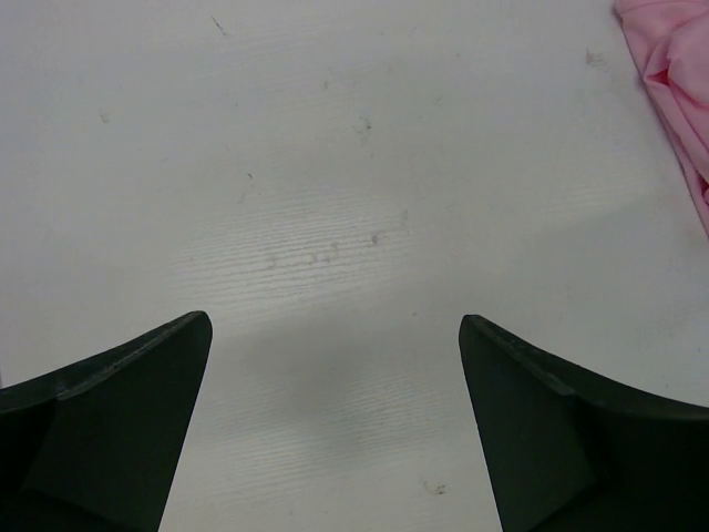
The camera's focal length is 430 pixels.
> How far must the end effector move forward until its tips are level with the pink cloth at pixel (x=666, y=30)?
28 centimeters.
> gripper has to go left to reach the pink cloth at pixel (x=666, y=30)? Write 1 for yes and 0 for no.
0
